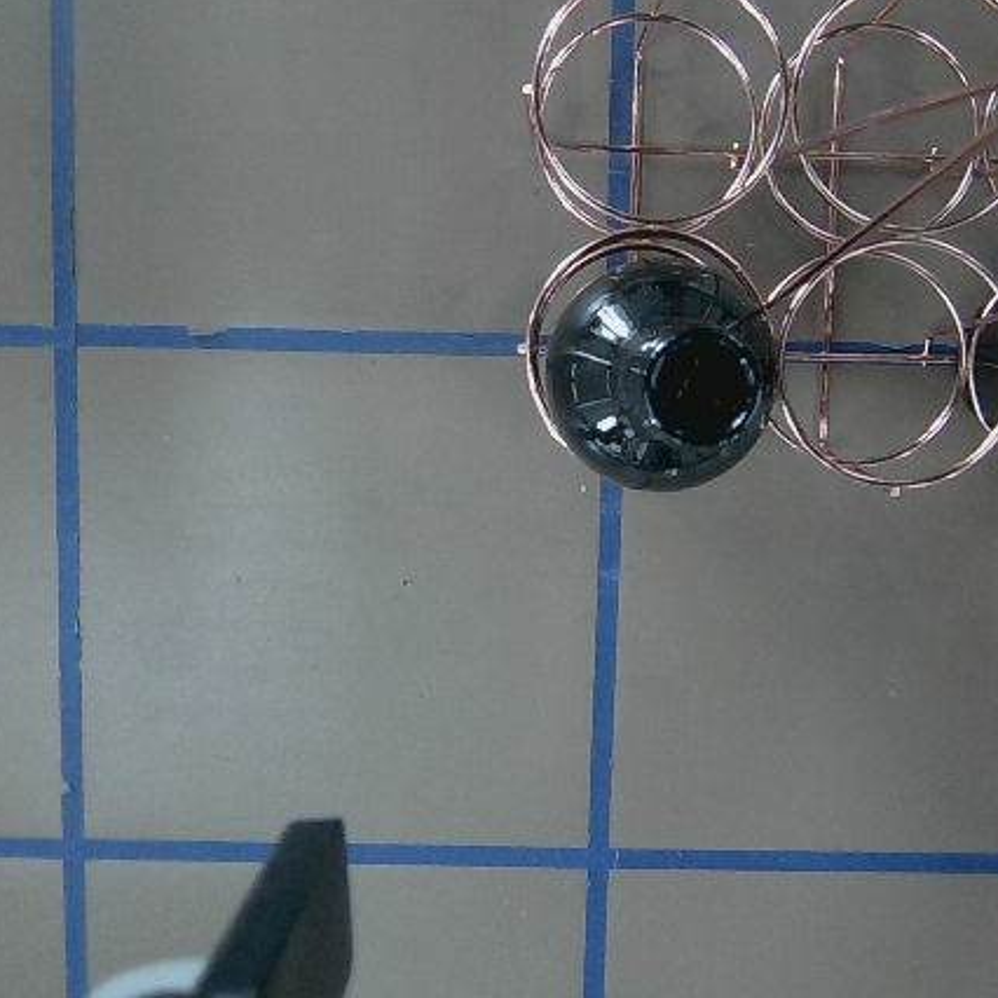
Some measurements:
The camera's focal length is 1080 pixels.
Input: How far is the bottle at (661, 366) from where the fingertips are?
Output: approx. 10.2 cm
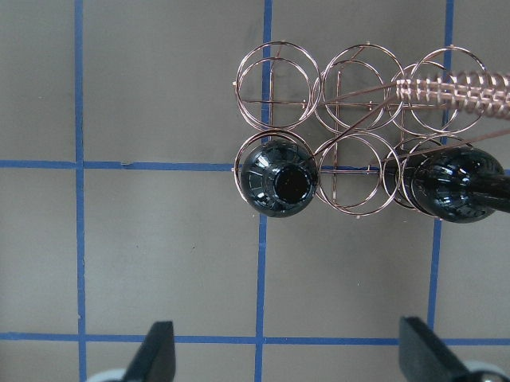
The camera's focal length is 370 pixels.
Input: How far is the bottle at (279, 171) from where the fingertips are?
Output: approx. 10.5 cm
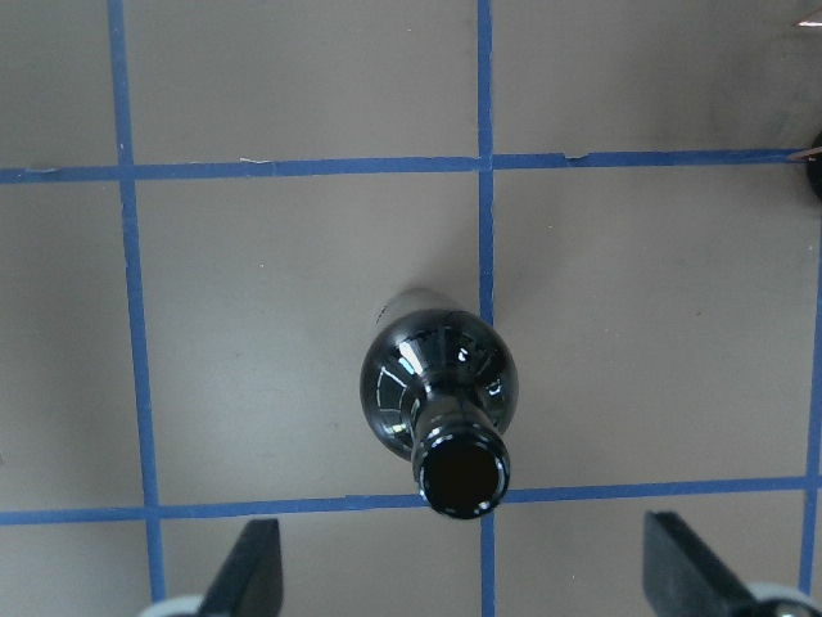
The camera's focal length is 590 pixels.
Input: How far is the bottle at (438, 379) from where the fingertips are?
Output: approx. 8.2 cm
